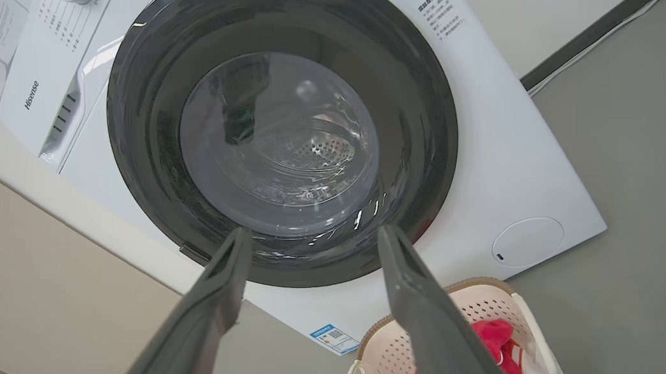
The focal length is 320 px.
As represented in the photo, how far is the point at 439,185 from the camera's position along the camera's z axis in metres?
0.496

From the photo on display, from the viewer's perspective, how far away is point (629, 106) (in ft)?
2.219

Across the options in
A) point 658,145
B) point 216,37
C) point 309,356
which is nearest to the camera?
point 216,37

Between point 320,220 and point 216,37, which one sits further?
point 320,220

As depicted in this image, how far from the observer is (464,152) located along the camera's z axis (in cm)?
48.9

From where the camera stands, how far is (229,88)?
0.494 meters

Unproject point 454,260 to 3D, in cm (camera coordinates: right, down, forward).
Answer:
(22.9, 14.0, 59.8)

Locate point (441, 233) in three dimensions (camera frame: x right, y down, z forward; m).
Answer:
(0.192, 0.083, 0.568)

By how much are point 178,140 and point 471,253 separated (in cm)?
56.0

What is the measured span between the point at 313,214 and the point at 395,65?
0.298 metres

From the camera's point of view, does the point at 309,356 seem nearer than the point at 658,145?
No

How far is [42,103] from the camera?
49.3cm

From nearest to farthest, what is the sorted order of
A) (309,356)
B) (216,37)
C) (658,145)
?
(216,37) → (658,145) → (309,356)

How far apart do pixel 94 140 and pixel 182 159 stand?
0.151 metres

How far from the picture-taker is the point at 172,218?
566 millimetres

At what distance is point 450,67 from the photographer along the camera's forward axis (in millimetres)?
430

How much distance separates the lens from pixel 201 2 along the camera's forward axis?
392mm

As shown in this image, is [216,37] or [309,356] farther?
[309,356]

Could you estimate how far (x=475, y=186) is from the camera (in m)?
0.518

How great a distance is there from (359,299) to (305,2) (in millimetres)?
548

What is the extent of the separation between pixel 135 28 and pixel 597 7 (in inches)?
46.70

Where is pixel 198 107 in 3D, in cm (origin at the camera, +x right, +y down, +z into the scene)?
(-21.8, -12.9, 50.6)

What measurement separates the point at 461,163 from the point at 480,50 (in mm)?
159
